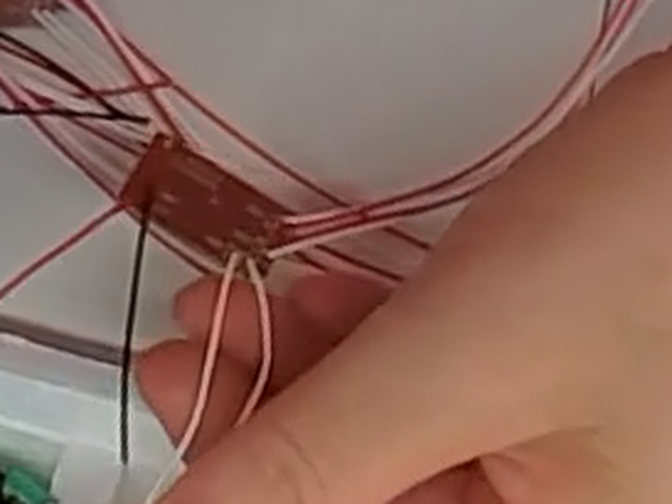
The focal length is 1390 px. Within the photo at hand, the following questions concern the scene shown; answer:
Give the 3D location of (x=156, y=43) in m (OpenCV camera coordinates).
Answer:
(-0.037, -0.044, 0.286)

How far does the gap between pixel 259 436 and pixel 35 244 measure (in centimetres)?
10.8

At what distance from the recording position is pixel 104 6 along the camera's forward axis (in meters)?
0.284

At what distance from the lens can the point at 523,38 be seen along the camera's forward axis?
0.289 meters

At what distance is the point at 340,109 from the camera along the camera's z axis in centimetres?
28.9

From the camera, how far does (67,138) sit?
0.916 feet

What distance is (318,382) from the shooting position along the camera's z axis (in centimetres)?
19.7

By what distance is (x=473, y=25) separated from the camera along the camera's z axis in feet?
0.952

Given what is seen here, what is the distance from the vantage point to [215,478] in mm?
200

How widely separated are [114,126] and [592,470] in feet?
0.426

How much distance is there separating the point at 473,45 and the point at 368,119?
27 mm

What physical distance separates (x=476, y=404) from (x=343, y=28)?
124mm

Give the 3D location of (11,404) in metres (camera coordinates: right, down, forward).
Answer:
(-0.059, 0.028, 0.254)

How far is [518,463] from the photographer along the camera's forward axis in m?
0.198

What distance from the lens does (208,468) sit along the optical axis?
7.96 inches

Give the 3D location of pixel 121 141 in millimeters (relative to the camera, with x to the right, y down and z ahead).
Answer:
(-44, -22, 280)
